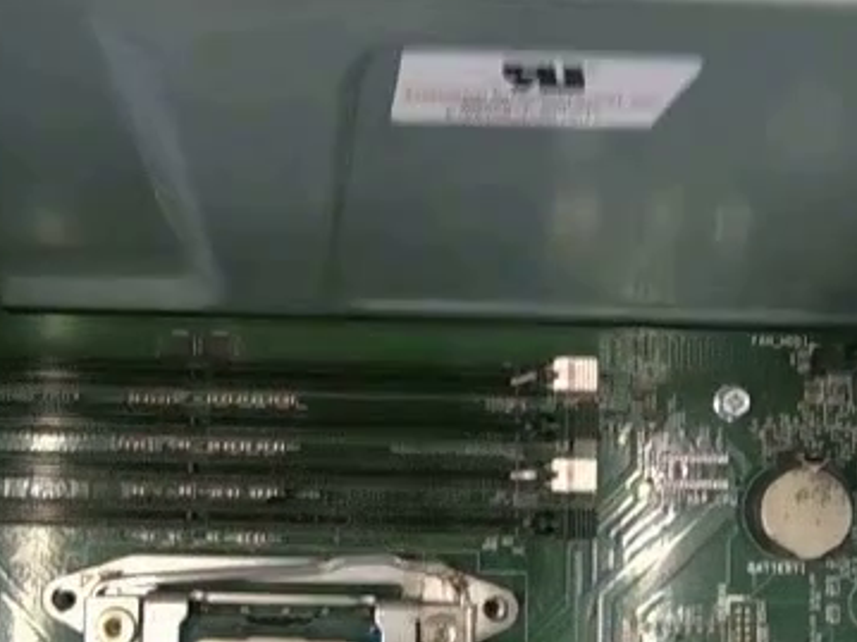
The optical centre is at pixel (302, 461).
**Question:** Report the vector from the camera to the round coin battery as three numbers in mm, with axes x right, y down, z forward.
**Answer:** (107, 10, 202)

